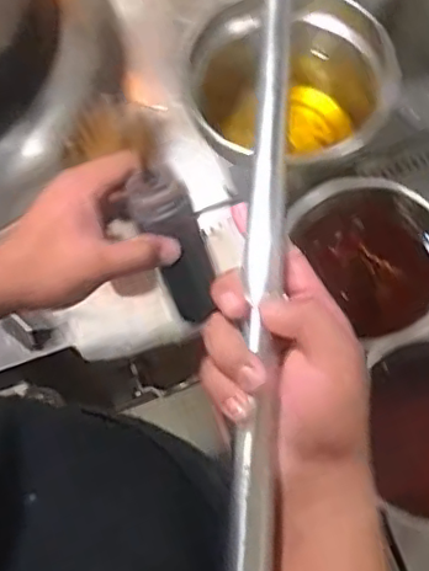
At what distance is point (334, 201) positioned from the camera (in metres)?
0.72

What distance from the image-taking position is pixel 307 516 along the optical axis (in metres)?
0.39

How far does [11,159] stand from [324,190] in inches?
16.38

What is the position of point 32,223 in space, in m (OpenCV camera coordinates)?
(-0.120, -0.043, 0.494)

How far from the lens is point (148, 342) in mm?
809

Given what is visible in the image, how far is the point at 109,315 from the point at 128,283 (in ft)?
0.13

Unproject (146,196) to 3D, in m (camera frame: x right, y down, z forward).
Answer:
(-0.046, -0.064, 0.503)

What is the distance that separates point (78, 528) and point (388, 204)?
48.3 cm

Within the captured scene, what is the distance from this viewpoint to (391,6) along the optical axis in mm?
952

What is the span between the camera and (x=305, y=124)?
89.8 centimetres

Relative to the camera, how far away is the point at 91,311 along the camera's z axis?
784mm

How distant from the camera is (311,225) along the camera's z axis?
2.409ft

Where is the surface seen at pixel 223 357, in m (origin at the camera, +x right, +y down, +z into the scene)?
(0.007, 0.040, 0.399)

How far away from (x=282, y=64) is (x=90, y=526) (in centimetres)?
31.2

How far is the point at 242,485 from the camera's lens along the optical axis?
38.6cm

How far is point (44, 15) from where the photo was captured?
2.862 ft

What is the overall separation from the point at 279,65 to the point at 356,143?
253 mm
